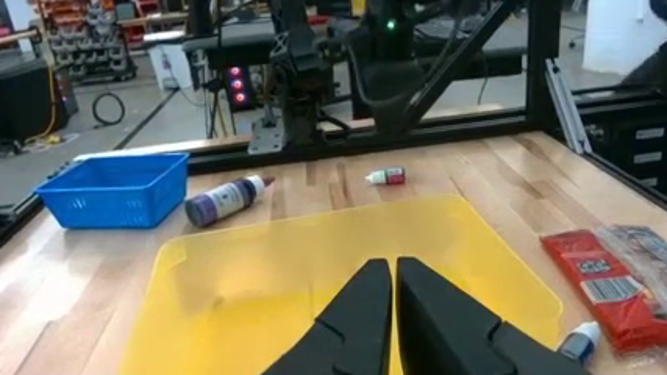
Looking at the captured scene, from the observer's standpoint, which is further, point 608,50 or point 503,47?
point 608,50

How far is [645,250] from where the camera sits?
41.4 centimetres

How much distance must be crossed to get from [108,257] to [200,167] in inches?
9.31

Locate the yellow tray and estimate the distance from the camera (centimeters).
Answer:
(313, 269), 47.5 centimeters

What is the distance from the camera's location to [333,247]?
1.598 feet

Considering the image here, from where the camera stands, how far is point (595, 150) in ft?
2.53

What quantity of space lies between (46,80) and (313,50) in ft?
12.20

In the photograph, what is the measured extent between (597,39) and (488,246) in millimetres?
4019

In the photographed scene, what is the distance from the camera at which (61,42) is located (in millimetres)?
4223

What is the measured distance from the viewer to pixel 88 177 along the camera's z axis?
66.5 cm

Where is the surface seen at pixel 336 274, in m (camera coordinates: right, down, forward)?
(0.003, 0.081, 0.473)

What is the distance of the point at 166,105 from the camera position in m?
4.10

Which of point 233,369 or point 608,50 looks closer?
point 233,369

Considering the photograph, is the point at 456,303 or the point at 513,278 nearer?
the point at 456,303

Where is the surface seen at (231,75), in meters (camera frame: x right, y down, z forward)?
(-0.232, -0.256, 1.165)

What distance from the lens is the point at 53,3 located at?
4115 mm

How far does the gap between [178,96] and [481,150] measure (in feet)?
13.28

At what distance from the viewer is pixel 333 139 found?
765mm
